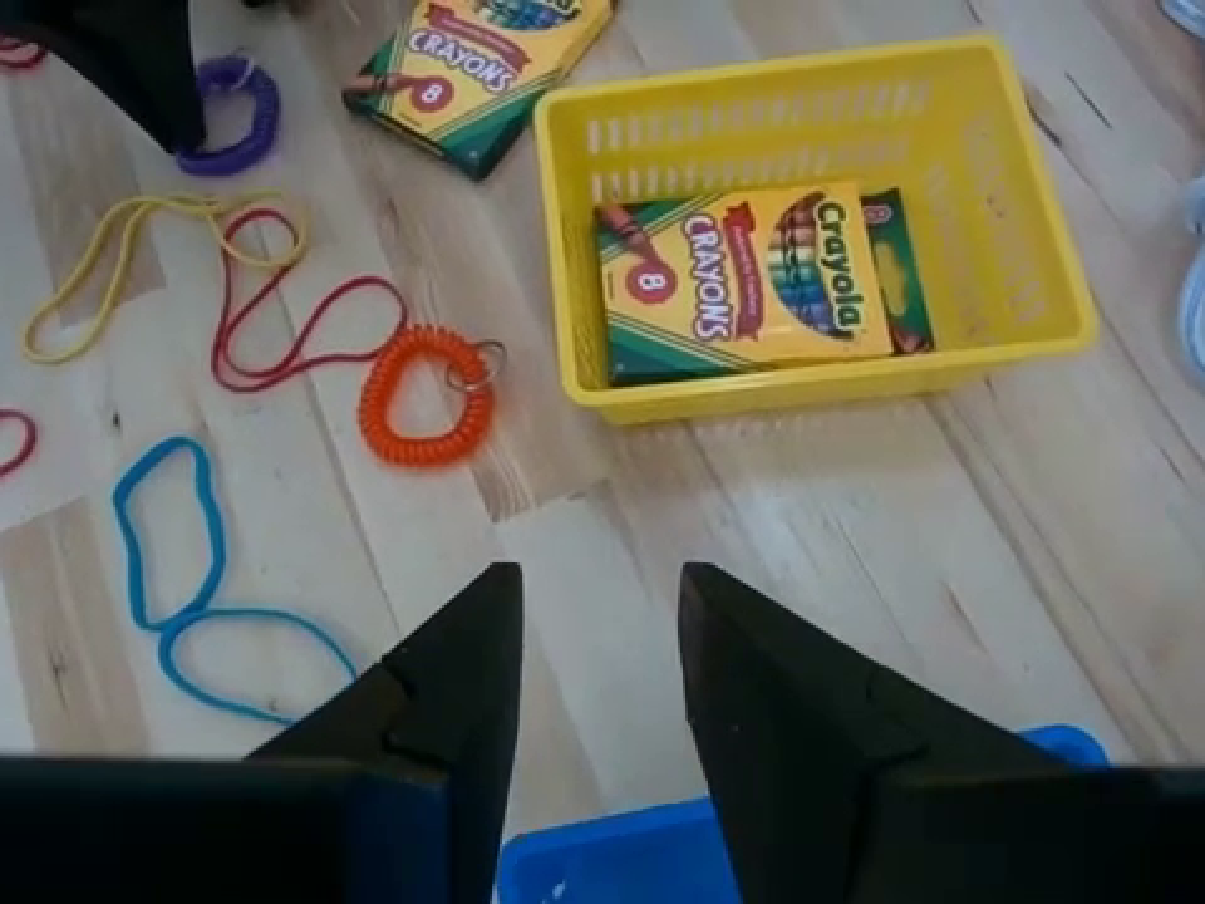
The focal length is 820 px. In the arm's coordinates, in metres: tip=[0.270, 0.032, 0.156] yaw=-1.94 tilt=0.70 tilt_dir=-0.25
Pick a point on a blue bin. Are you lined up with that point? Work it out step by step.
Blue bin: pixel (669, 860)
Going straight down, the gripper lands at: (611, 681)
Gap right in the image: about 0.016 m
Gap up in the image: about -0.054 m
Image right, in the arm's axes = (cos(yaw), sin(yaw)) = (cos(-1.94), sin(-1.94)) = (-0.361, -0.933)
Image up, in the arm's axes = (-sin(yaw), cos(yaw)) = (0.933, -0.361)
Move = gap right * image right + gap up * image up = 0.016 * (-0.361, -0.933) + (-0.054) * (0.933, -0.361) = (-0.056, 0.005) m
New position = tip + move = (0.270, 0.032) + (-0.056, 0.005) = (0.214, 0.037) m
Distance to move = sqrt((-0.056)^2 + 0.005^2) = 0.056 m
Lined up (within 0.02 m)? 0.056 >= 0.02, so no
